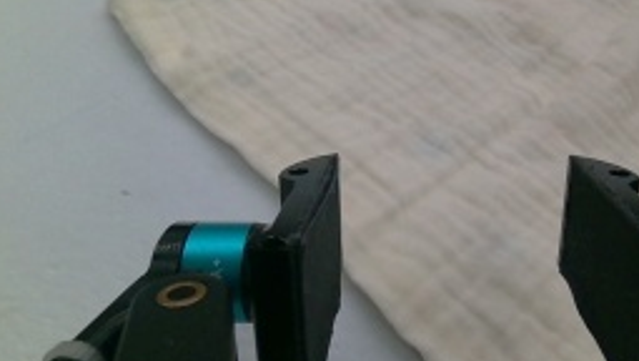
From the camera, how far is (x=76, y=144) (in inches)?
7.80

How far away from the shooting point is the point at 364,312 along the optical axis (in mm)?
160

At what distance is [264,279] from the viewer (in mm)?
76

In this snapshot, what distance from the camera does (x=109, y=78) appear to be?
0.217 metres

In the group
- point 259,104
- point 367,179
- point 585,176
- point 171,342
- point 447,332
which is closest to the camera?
point 171,342

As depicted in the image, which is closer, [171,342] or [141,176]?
[171,342]

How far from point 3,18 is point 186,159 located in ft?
0.354

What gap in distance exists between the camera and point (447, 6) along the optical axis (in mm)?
246

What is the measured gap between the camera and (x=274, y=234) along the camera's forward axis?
0.077 metres

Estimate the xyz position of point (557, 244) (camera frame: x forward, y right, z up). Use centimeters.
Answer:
(17.1, 7.9, -2.1)

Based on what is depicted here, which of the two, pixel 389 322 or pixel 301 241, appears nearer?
pixel 301 241

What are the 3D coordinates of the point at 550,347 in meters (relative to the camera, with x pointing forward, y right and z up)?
(0.151, 0.067, -0.049)

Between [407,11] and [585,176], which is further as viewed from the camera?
[407,11]

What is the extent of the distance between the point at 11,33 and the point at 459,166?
0.182 metres

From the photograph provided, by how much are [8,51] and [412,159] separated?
0.160 m

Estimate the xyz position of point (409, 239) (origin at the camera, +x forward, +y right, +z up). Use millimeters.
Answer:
(173, 29, -19)

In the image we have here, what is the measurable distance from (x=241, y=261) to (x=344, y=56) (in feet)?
0.524

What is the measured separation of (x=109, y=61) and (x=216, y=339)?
0.606 ft

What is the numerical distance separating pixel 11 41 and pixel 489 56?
0.627 feet

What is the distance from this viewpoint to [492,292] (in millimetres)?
162

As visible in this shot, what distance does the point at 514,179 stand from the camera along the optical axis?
18.7cm

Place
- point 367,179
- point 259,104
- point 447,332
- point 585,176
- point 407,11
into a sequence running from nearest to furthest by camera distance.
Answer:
point 585,176
point 447,332
point 367,179
point 259,104
point 407,11

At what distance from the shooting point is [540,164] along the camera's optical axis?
0.191 metres
